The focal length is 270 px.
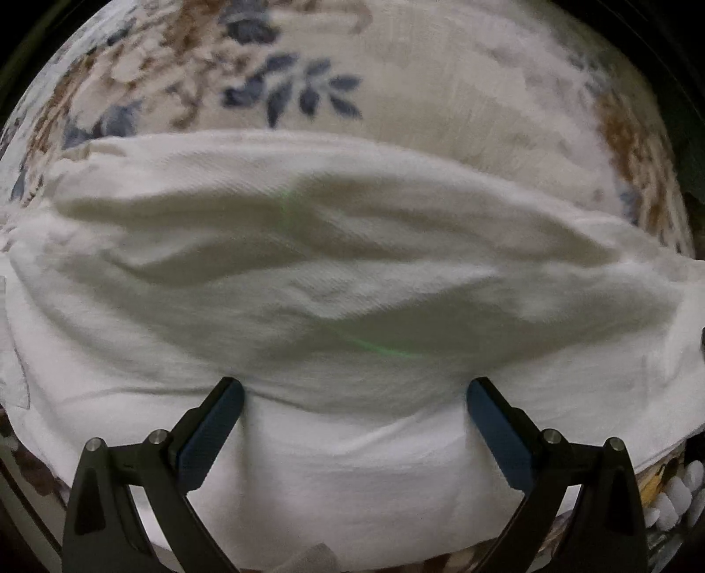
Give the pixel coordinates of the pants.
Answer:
(344, 273)

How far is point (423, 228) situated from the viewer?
9.8cm

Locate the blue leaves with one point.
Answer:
(308,101)

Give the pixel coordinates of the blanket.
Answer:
(441, 88)

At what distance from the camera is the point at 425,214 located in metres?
0.097
